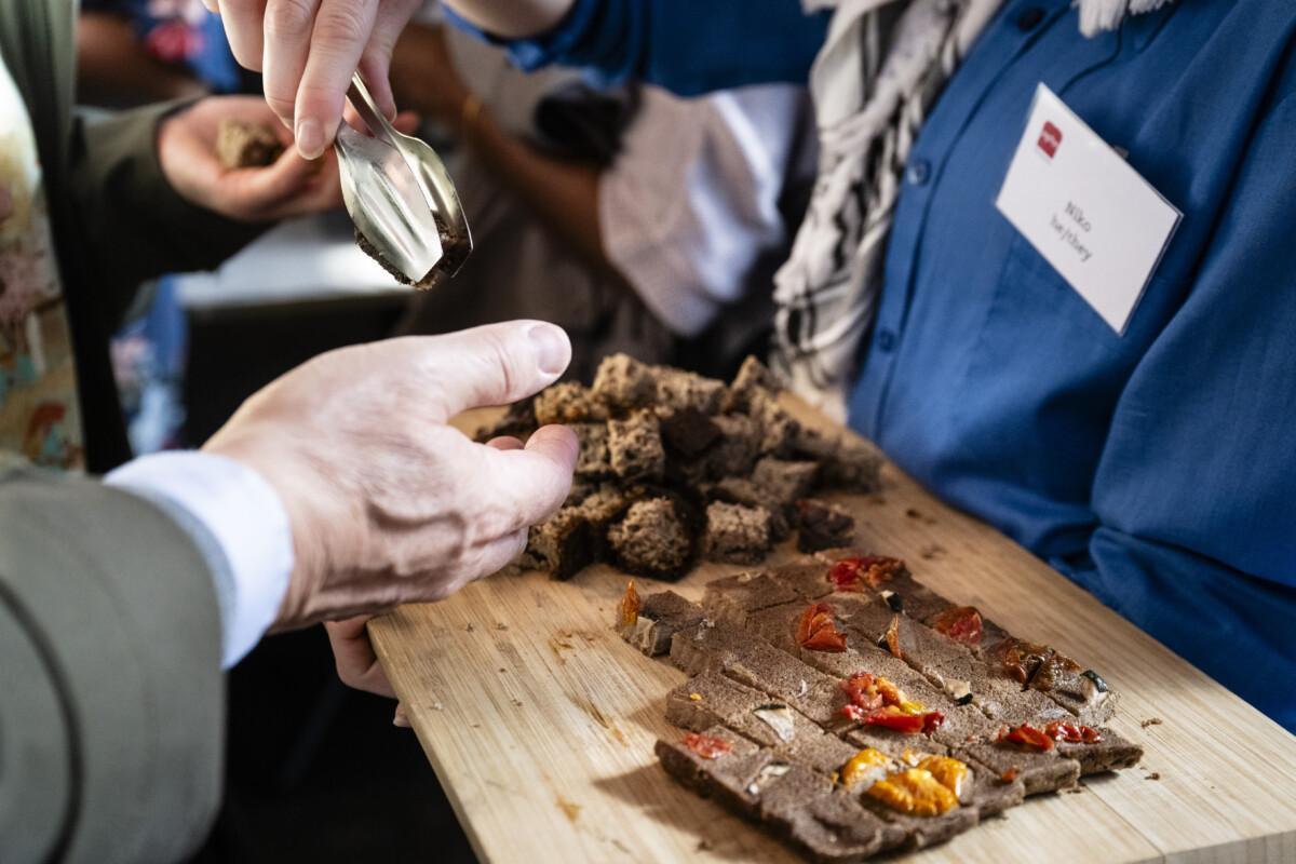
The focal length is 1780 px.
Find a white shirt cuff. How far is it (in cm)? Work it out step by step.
Pixel: (223, 534)
Opposite edges: (174, 454), (272, 622)
Span in pixels = √((272 − 174)² + (622 − 454)²) = 194 px
Actual span ≈ 6.5 cm
Distance = focal length × actual span ÷ span in pixels = 1780 × 6.5 ÷ 194 = 59.6 cm
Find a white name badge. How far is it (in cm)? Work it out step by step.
Pixel: (1087, 208)
Opposite edges: (1031, 105), (1138, 299)
Span in pixels = √((1138 − 1031)² + (299 − 105)²) = 222 px
Actual span ≈ 10.0 cm
Distance = focal length × actual span ÷ span in pixels = 1780 × 10.0 ÷ 222 = 80.2 cm
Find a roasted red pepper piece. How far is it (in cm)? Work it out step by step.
Pixel: (886, 706)
Opposite edges: (841, 688), (939, 726)
Span in pixels = √((939 − 841)² + (726 − 688)²) = 105 px
Actual span ≈ 4.1 cm
Distance = focal length × actual span ÷ span in pixels = 1780 × 4.1 ÷ 105 = 69.5 cm
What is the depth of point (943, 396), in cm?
88.5
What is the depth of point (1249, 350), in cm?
72.0
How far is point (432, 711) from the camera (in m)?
0.70
